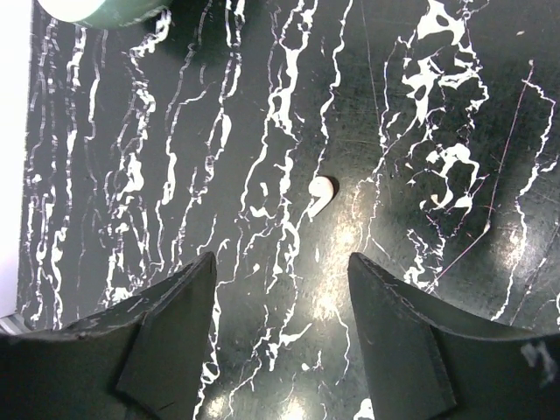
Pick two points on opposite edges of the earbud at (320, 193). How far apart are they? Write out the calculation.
Real size: about 2.5 cm
Opposite edges: (320, 210), (321, 176)
Size in the image = sqrt((321 - 320)^2 + (210 - 176)^2) = 34 px
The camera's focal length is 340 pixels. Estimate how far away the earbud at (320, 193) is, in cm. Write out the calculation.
Distance = focal length * real size / size in the image = 340 * 2.5 / 34 = 25.0 cm
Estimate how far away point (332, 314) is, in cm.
26.3
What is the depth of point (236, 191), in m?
0.30
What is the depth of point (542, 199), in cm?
19.1
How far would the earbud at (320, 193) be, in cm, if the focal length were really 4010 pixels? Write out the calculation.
Distance = focal length * real size / size in the image = 4010 * 2.5 / 34 = 294.9 cm
